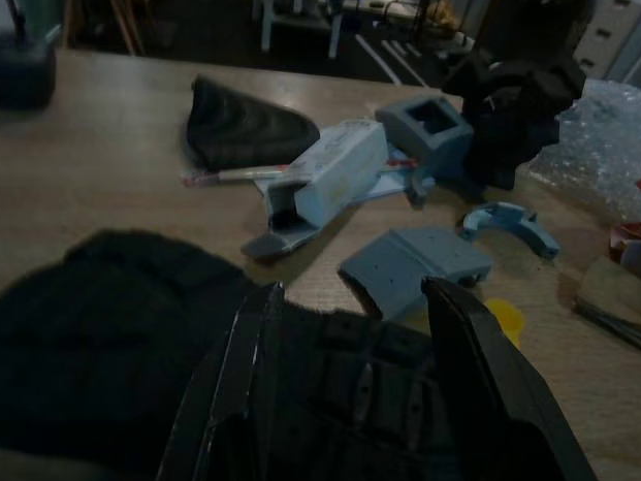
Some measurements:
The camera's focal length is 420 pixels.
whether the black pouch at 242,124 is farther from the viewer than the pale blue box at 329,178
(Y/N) Y
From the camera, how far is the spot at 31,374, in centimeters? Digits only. 14.2
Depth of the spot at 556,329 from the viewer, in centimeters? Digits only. 23.8
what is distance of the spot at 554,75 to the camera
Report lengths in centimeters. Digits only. 29.1
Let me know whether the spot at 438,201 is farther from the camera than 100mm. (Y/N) Y
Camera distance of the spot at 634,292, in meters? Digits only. 0.261
